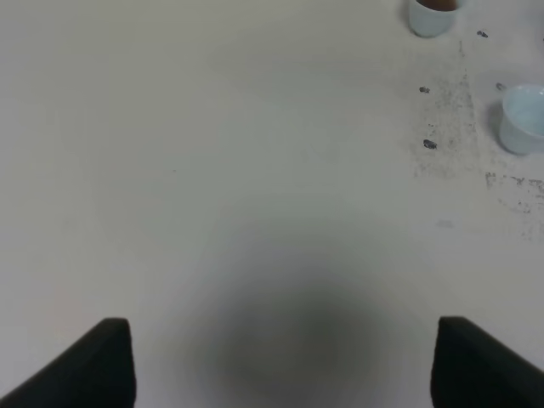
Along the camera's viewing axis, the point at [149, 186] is 14.5 inches out.
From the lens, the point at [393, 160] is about 15.7 inches away.
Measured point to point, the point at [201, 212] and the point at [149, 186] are 1.7 inches apart.
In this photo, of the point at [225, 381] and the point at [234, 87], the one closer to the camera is the point at [225, 381].
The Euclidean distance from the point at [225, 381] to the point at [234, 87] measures 9.3 inches.
